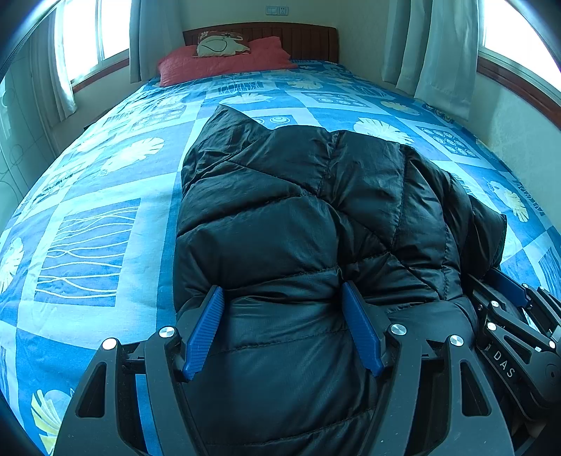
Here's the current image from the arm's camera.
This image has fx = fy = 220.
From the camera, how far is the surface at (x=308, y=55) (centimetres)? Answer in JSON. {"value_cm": 119.7}
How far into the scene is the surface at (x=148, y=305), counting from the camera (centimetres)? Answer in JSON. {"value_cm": 14.3}
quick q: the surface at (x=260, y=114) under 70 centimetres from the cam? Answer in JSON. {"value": true}
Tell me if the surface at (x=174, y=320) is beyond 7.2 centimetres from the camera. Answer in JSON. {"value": true}
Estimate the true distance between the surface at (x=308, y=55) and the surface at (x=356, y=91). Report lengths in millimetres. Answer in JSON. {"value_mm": 985}
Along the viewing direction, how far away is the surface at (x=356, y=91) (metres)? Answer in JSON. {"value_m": 0.646}
